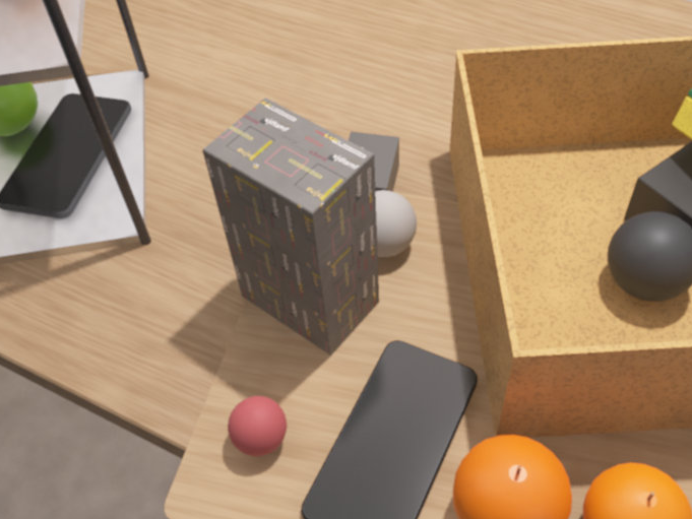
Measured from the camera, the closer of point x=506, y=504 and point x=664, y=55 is point x=506, y=504.
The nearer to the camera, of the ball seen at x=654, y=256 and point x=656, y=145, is the ball seen at x=654, y=256.
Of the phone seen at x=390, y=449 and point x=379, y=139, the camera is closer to the phone seen at x=390, y=449.
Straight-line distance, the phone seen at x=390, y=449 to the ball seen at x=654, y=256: twenty-five centimetres.
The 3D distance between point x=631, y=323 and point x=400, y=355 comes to nineteen centimetres.
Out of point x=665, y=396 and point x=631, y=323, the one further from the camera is point x=631, y=323.
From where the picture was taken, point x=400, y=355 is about sixty-three centimetres away.
